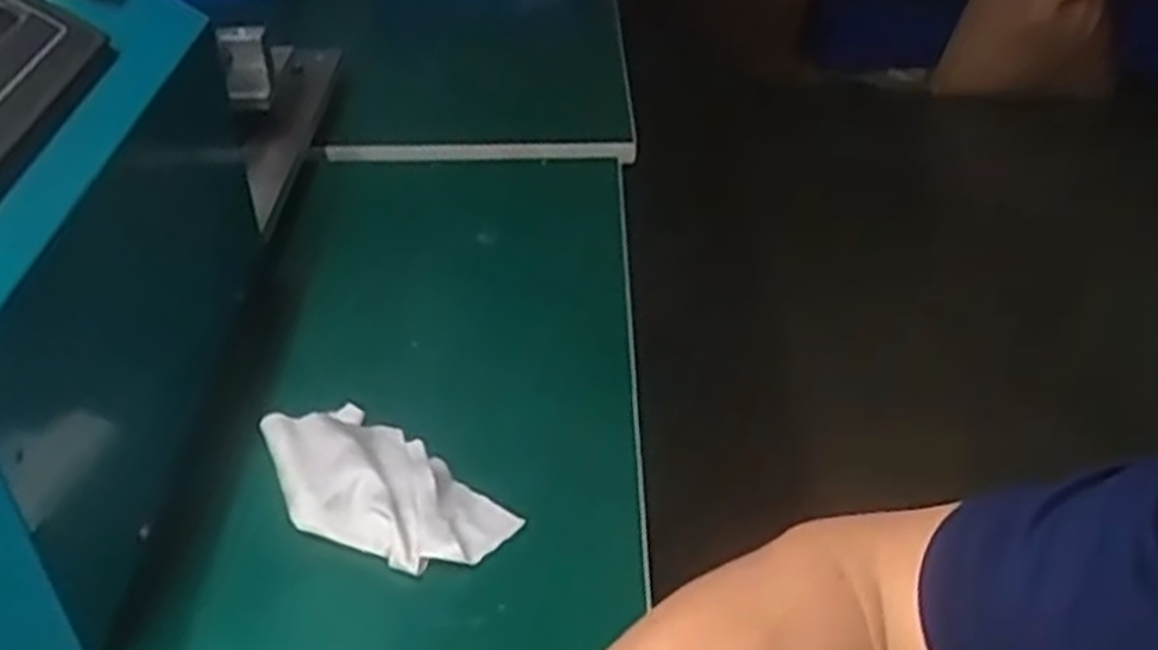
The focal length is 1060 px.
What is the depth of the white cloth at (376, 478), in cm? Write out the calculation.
Edges: (261, 419), (499, 546)
True span ≈ 12.7 cm
Span in the image = √((499 - 261)² + (546 - 419)²) = 270 px
Depth = focal length · true span / span in the image = 1060 · 12.7 / 270 = 49.9 cm
